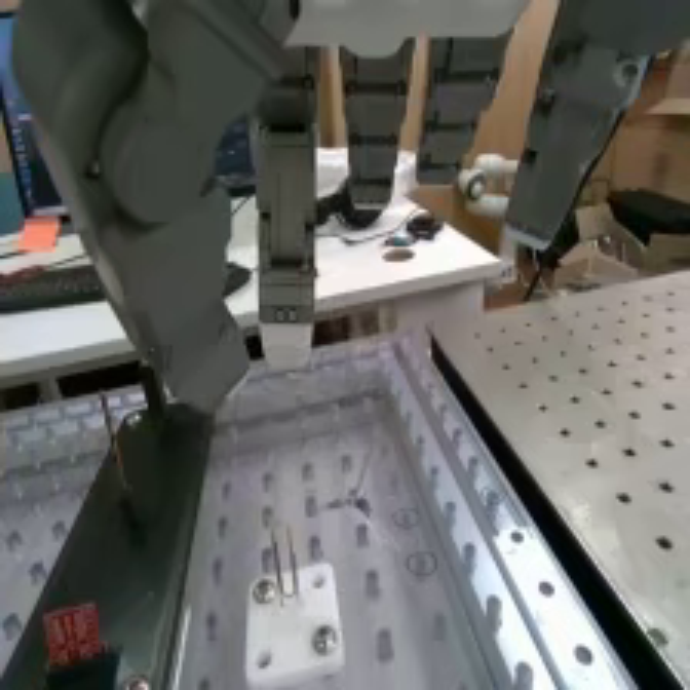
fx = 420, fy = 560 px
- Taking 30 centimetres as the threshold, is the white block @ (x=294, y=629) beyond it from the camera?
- no
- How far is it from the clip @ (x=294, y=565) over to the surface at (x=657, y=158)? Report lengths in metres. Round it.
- 3.17 metres or so.
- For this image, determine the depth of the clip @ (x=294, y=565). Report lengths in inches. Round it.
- I'd estimate 8 inches.
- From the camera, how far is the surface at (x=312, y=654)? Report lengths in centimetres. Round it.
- Somewhere near 17 centimetres.
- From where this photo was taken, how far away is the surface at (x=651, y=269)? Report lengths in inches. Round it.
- 76 inches from the camera.
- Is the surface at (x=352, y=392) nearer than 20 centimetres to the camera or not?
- no
